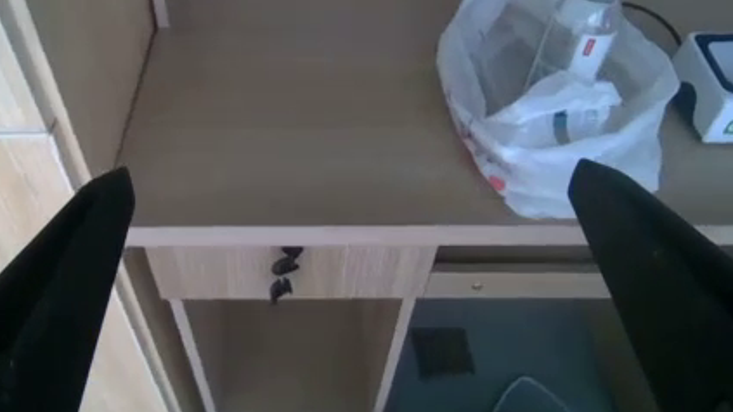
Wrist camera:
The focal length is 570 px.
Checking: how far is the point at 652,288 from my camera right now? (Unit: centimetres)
10.6 centimeters

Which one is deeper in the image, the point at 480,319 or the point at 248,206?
The point at 480,319

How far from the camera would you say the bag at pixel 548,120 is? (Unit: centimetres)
46.6 centimeters

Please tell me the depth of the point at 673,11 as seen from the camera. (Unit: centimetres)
74.8 centimeters

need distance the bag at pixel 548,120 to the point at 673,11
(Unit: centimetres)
40.3 centimeters

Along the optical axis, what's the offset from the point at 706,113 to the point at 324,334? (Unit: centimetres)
38.3 centimeters

